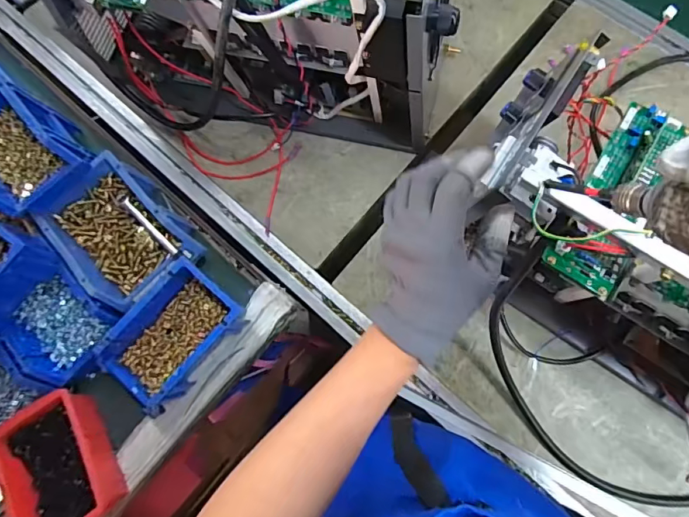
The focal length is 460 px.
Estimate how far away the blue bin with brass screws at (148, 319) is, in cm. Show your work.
Endpoints: (215, 283), (124, 387)
Actual size ≈ 16.7 cm
Apparent size = sqrt((215 - 124)^2 + (387 - 283)^2) = 138 px
Distance from the camera = focal length * actual size / apparent size = 460 * 16.7 / 138 = 55.7 cm
